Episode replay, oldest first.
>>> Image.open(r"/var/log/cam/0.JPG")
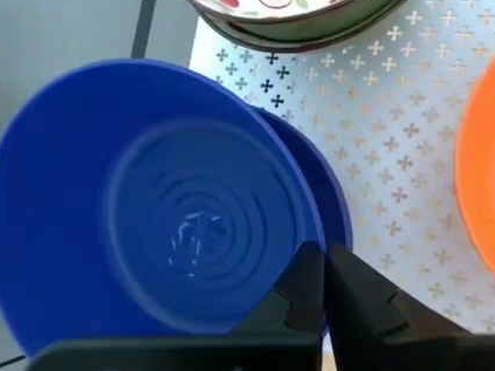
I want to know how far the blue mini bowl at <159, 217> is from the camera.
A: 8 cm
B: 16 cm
B
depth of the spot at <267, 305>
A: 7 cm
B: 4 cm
A
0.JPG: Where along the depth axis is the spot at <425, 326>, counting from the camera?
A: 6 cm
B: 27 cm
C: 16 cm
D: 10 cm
A
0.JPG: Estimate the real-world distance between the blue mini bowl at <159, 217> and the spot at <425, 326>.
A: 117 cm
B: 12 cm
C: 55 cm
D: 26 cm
B
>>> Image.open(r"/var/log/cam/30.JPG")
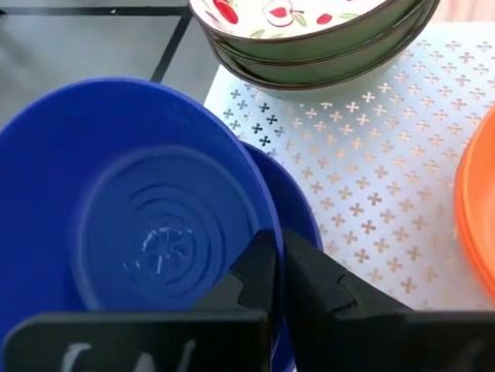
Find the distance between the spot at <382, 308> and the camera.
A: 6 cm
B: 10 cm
A
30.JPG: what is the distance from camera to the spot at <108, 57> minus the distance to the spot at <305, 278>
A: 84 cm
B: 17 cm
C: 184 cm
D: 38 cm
C
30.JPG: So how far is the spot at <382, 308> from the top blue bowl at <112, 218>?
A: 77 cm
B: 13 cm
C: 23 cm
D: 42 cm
B
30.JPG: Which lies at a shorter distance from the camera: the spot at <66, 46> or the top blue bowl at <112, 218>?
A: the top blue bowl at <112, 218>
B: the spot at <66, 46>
A
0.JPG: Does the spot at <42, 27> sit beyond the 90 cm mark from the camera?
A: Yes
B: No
A
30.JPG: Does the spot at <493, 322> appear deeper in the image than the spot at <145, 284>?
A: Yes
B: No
B
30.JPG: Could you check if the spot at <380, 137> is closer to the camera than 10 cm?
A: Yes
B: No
B
